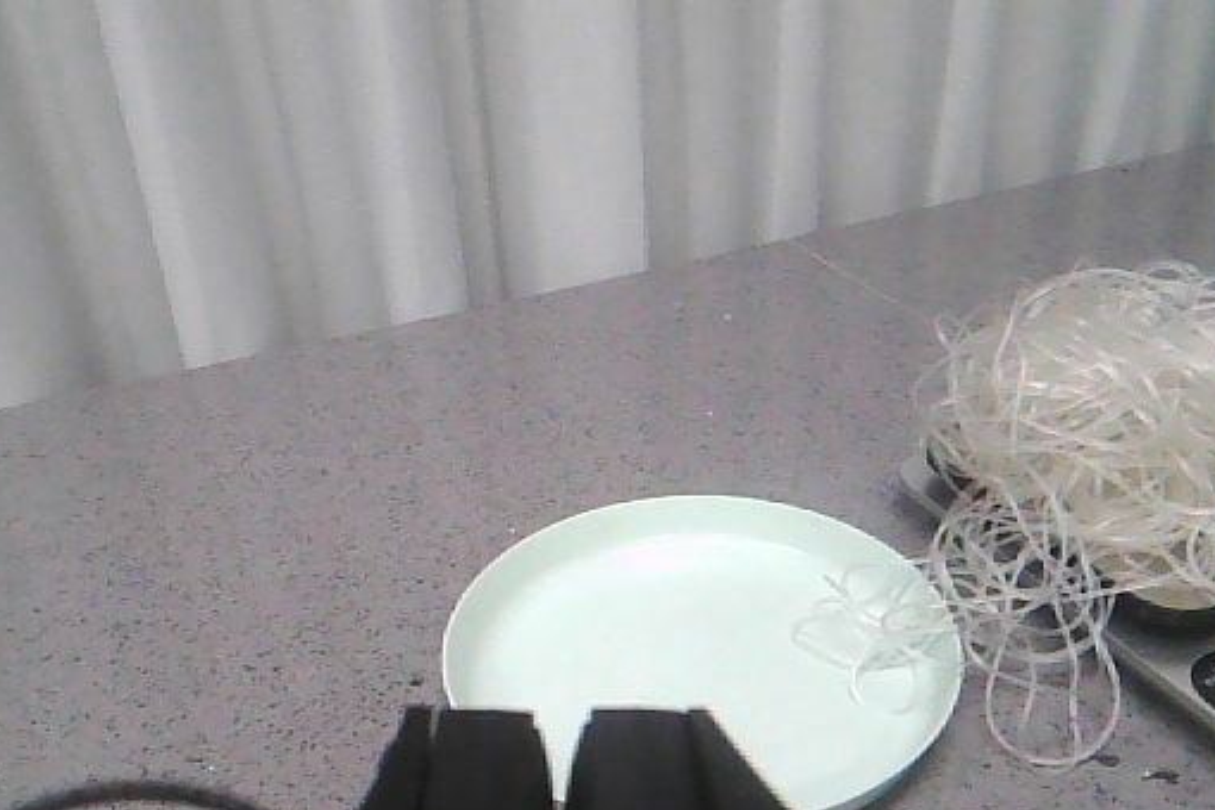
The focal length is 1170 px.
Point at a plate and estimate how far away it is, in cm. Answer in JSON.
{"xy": [668, 601], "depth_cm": 46.9}
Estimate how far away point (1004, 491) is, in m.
0.439
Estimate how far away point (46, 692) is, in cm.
45.6
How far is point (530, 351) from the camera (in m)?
0.688
